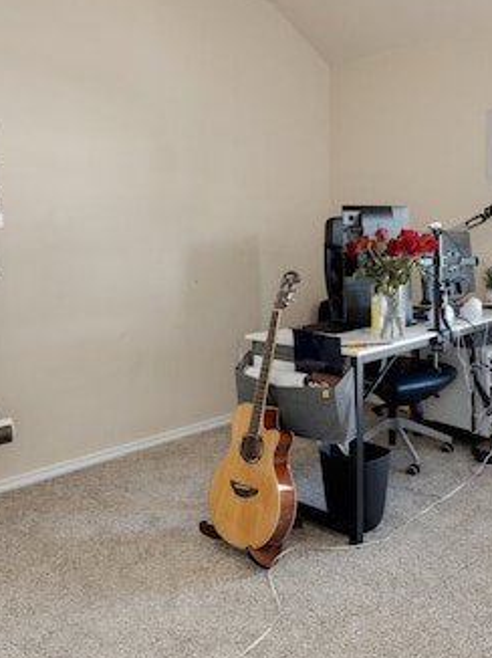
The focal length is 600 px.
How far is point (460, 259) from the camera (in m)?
3.123
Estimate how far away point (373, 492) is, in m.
2.363
